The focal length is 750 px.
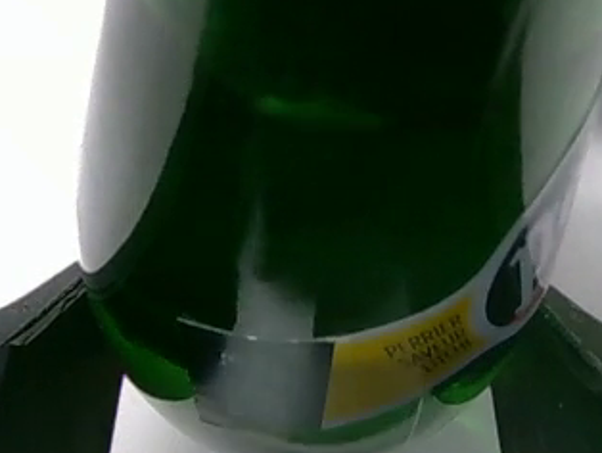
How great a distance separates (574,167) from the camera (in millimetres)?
190

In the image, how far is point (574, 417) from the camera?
9.4 centimetres

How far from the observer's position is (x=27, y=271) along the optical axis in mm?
193

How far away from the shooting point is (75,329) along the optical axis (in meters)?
0.12

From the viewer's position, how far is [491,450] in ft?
0.59

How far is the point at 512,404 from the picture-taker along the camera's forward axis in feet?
0.42

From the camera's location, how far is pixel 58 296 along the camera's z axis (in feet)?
0.39

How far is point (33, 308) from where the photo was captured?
4.43 inches

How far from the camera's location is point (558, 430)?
0.329 feet
